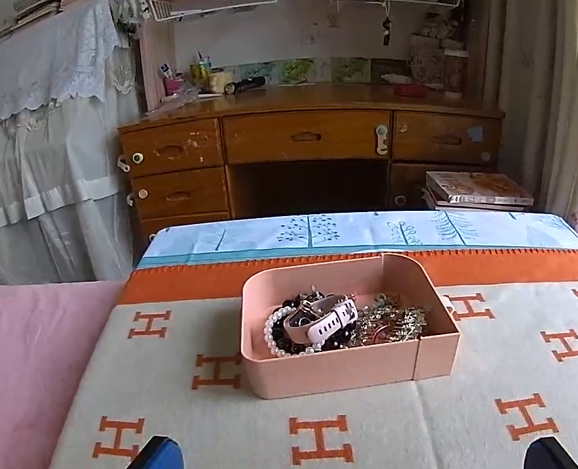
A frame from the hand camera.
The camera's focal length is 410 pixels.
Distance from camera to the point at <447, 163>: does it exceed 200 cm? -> No
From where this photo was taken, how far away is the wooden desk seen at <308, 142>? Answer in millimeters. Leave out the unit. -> 1181
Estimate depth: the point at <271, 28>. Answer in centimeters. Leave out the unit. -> 150.1
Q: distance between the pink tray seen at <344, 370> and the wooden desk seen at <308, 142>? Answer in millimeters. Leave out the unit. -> 955
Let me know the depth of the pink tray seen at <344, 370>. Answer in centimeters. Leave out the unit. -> 30.4
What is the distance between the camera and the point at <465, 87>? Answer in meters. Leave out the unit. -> 1.252
